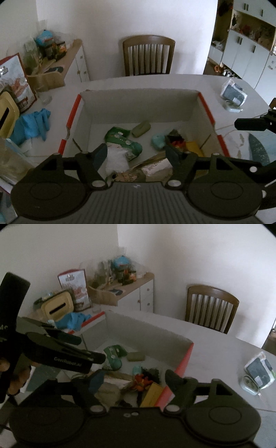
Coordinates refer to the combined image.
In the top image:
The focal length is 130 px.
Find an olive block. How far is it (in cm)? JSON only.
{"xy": [141, 128], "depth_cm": 31.2}
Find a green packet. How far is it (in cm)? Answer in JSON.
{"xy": [124, 143], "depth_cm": 25.6}
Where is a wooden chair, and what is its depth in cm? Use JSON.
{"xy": [148, 55], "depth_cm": 102.1}
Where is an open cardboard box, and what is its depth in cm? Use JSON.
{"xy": [138, 105], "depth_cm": 29.6}
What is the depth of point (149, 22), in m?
0.858
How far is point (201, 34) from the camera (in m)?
0.982
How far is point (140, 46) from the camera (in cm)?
95.1
